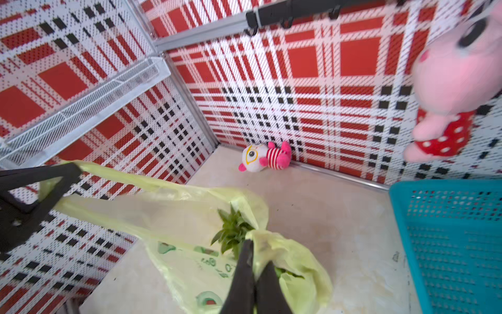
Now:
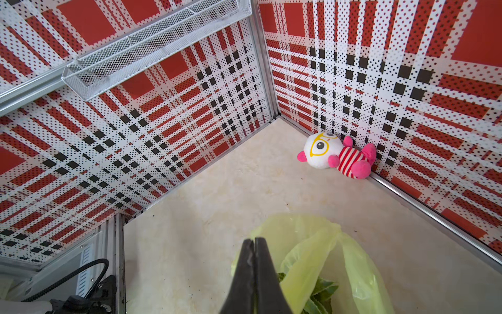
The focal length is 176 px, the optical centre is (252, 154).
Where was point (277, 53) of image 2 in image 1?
[200, 97]
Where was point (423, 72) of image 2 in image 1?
[286, 88]
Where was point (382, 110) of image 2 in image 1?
[279, 116]
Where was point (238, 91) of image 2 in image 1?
[176, 134]
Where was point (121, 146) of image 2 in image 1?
[64, 217]
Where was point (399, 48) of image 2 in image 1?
[269, 78]
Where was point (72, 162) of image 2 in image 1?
[2, 255]
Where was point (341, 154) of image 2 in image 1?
[267, 155]
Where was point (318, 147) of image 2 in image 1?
[250, 155]
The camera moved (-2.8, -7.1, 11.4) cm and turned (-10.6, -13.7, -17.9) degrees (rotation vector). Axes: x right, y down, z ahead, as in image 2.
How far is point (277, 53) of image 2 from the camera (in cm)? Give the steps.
Same point in image 1: (200, 97)
Lens distortion: small, but non-square pixels can throw off triangulation
Depth by eye ≈ 59.3 cm
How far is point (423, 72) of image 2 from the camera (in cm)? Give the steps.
Same point in image 1: (286, 88)
Lens distortion: small, but non-square pixels can throw off triangulation
Depth by eye ≈ 30.0 cm
